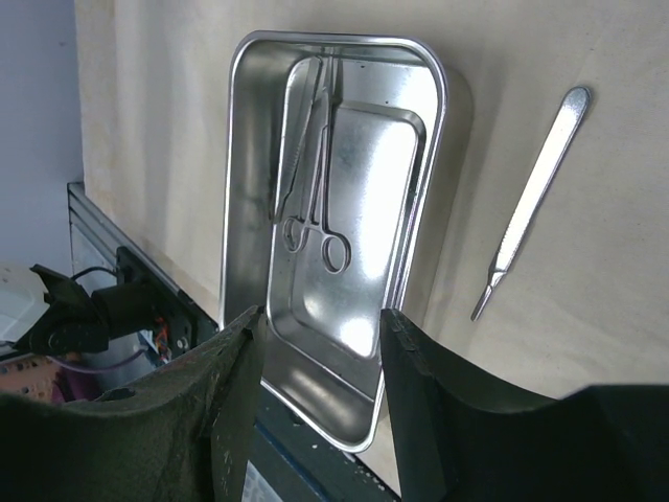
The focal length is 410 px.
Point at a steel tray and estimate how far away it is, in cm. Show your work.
Position in the image: (400, 114)
Endpoints: (335, 445), (353, 35)
Span in the image = sqrt((353 - 335)^2 + (445 - 35)^2) = 410 px
Actual span ≈ 23.8 cm
Depth = focal length * actual span / span in the image = 410 * 23.8 / 410 = 23.8 cm
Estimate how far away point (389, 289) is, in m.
0.264
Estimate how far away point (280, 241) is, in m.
0.328
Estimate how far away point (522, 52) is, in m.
0.185
